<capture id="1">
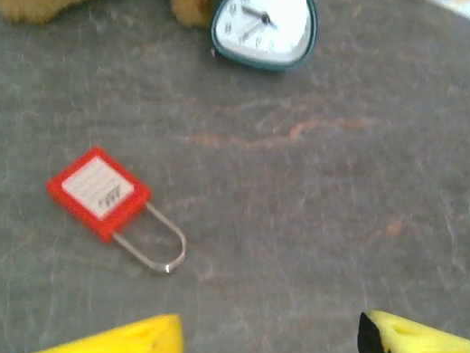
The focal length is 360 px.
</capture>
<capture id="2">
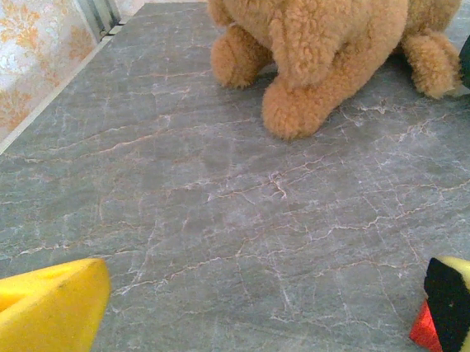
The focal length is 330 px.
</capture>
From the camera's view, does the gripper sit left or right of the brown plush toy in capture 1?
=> Right.
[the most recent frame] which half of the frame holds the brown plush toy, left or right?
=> Right.
